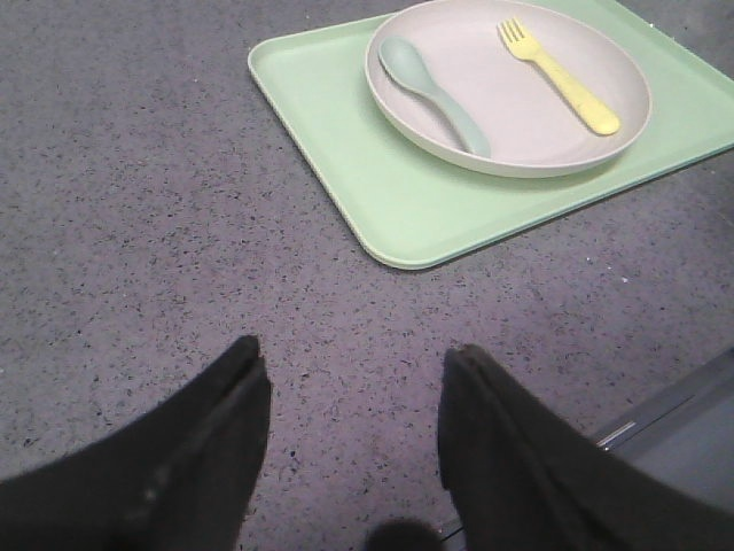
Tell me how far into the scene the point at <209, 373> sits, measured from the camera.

9.8 centimetres.

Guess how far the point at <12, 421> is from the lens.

28.0 centimetres.

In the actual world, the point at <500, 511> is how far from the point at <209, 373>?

5.3 centimetres.

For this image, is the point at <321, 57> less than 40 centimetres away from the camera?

Nope.

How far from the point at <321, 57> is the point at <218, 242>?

21.4 centimetres.

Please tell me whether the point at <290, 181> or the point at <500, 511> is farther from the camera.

The point at <290, 181>.

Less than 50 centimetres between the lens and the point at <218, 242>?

Yep.

